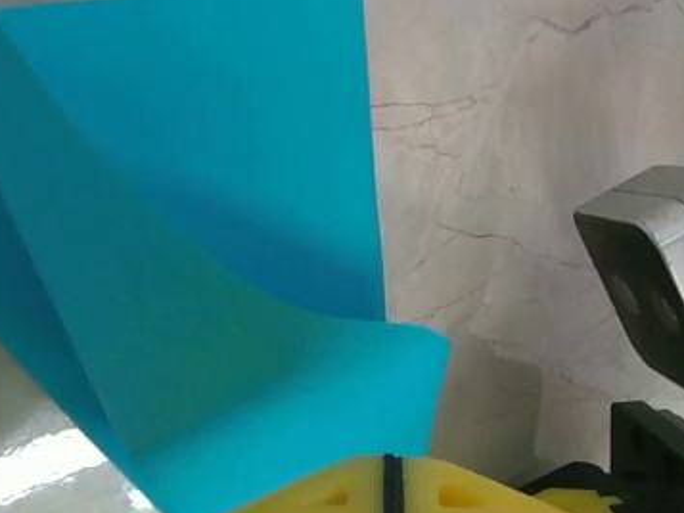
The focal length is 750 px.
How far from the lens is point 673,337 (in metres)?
0.144

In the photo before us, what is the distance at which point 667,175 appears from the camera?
0.150 metres

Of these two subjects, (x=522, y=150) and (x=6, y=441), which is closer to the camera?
(x=6, y=441)

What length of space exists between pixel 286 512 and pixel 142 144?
56mm

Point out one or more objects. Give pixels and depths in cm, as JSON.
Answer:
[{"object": "teal paper sheet", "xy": [171, 217], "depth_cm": 11.2}]

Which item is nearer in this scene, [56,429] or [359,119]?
[56,429]

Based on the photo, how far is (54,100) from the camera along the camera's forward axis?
0.098 m

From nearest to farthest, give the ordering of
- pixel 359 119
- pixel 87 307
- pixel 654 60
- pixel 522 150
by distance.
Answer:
pixel 87 307 < pixel 359 119 < pixel 522 150 < pixel 654 60

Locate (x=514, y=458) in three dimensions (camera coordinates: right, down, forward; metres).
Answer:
(0.044, 0.051, 0.191)

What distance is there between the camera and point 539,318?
187 millimetres

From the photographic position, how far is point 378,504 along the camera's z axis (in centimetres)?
7.8

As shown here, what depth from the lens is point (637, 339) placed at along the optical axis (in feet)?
0.550

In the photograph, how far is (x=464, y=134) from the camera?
0.156 m

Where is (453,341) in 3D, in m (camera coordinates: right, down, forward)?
(0.025, 0.019, 0.166)

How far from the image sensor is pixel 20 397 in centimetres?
10.4

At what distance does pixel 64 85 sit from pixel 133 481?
0.194 ft

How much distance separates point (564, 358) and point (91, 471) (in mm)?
128

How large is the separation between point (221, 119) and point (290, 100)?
13 mm
